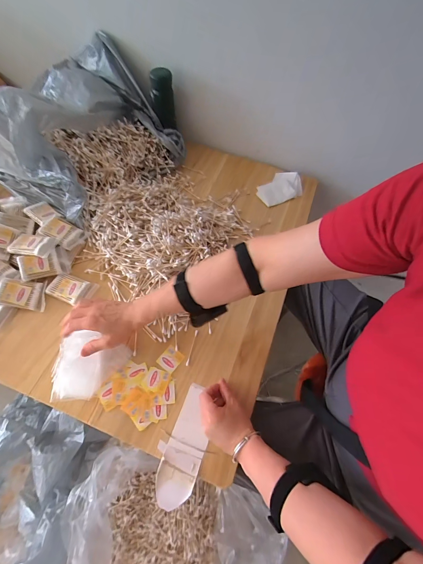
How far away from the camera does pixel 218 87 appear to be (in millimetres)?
549

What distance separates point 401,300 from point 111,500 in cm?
79.4

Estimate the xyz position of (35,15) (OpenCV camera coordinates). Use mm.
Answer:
(-387, -585, 577)

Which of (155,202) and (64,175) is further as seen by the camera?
(155,202)

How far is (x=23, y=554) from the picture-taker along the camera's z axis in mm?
663

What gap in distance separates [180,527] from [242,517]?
0.160 metres

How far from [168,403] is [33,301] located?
32.9 cm

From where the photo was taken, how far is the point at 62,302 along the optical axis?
52.8 cm

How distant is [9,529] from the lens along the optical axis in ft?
2.277

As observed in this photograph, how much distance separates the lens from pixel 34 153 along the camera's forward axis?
1.765ft

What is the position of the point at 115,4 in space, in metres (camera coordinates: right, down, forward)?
(-0.168, -0.483, 0.456)

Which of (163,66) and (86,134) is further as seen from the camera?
(86,134)

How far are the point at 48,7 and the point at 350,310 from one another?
34.59 inches

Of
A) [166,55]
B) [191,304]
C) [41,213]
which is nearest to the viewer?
[191,304]

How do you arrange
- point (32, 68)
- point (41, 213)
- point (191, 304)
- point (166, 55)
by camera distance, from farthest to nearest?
point (32, 68) > point (41, 213) > point (166, 55) > point (191, 304)

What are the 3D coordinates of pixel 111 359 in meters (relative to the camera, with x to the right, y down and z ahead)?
(-0.182, 0.141, 0.479)

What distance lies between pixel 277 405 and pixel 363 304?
0.852 feet

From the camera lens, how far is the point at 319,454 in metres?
0.415

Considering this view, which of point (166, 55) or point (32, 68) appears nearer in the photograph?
point (166, 55)

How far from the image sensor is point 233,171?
2.253 feet

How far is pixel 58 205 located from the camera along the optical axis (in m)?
0.584

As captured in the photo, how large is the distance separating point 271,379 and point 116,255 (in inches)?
28.67

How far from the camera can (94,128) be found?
0.585 metres
